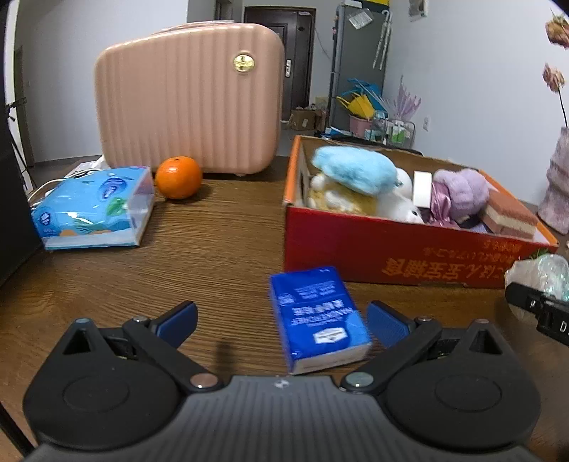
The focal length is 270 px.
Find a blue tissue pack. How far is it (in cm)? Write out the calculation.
Position in the image: (317, 316)
Endpoints: (278, 327), (356, 308)
Size in pixels = √((356 - 278)² + (327 - 308)²) = 80 px
True size ≈ 5.4 cm
Distance = focal length × true size / size in pixels = 270 × 5.4 / 80 = 18.2 cm
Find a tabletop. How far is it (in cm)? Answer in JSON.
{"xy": [213, 249], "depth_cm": 26.0}
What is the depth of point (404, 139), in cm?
169.7
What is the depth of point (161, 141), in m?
0.356
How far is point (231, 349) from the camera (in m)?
0.171
